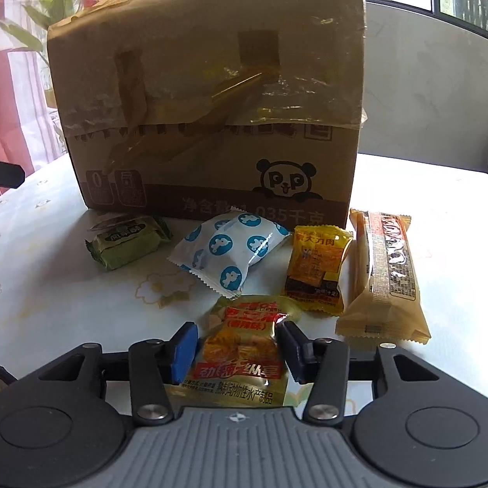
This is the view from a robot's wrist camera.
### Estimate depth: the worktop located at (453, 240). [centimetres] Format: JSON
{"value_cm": 22.6}

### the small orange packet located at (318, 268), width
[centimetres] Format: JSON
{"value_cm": 3.4}

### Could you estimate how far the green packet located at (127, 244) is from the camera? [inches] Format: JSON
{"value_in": 9.0}

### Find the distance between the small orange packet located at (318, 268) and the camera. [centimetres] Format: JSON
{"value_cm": 18.3}

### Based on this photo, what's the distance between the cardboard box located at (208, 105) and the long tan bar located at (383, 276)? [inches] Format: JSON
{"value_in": 6.6}

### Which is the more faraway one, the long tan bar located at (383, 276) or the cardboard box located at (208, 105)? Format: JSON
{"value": "cardboard box"}

